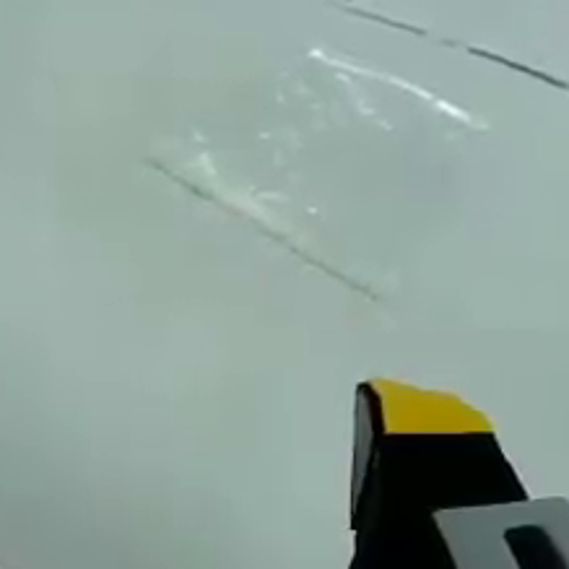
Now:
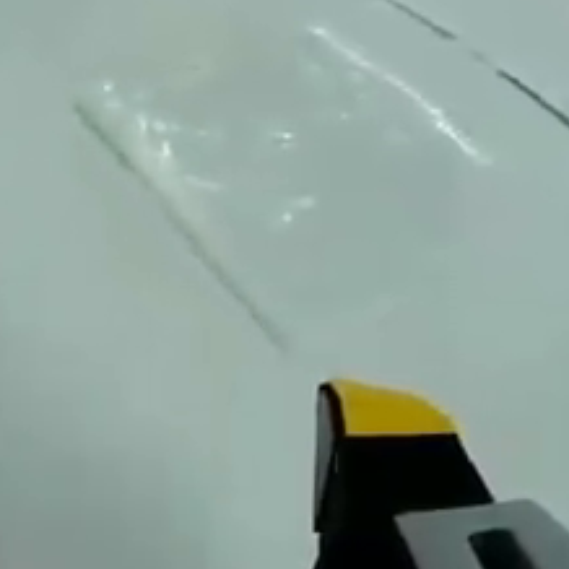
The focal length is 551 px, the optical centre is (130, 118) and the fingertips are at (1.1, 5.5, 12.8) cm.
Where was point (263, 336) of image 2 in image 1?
[367, 300]
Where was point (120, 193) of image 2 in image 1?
[209, 220]
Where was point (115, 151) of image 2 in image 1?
[189, 187]
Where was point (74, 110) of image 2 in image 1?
[143, 162]
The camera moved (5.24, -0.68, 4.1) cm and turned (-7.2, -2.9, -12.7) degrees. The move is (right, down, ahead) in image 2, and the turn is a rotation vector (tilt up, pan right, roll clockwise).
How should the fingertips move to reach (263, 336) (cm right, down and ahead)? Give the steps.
Match in image 1: (367, 300)
Lens distortion: too large to triangulate
Depth by eye ≈ 20.5 cm
Right of the camera ≈ 5.4 cm
Down from the camera ≈ 8.8 cm
From the fingertips = (right, down, depth) - fingertips = (5.4, 8.8, 20.5) - (1.1, 5.5, 12.8) = (4.3, 3.3, 7.7) cm
Would the fingertips close on that exact spot? no
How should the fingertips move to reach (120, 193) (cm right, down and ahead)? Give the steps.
Match in image 1: (209, 220)
Lens distortion: small
With the camera's turn undone = (209, 220) rotated by (7.2, 2.9, 12.7) degrees = (219, 168)
Parallax in x = 219 - 120 = 99 px
Pixels from centre = 219 - 130 = 89 px
Depth = (focal length × move right - pixels from centre × move ahead) / parallax = (551 × 5.24 - 89 × 4.1) / 99 = (2887.24 - 364.9) / 99 = 2522.34 / 99 = 25.5 cm
Right of the camera = (x - centre x) × depth / focal length = (120 - 130) × 25.5 / 551 = -0.5 cm
Down from the camera = (y - centre y) × depth / focal length = (193 - 118) × 25.5 / 551 = 3.5 cm
From the fingertips = (right, down, depth) - fingertips = (-0.5, 3.5, 25.5) - (1.1, 5.5, 12.8) = (-1.6, -2.0, 12.7) cm
Would the fingertips close on that exact spot? no
